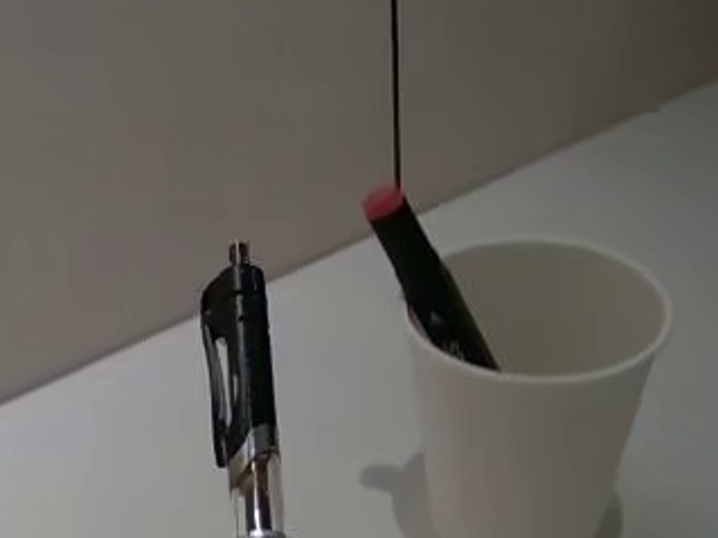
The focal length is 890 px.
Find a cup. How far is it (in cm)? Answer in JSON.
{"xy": [525, 442], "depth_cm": 28.5}
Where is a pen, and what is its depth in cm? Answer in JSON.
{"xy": [431, 291], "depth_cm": 29.9}
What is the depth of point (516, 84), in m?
0.603
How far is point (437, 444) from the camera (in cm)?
31.3
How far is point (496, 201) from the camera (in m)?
0.600
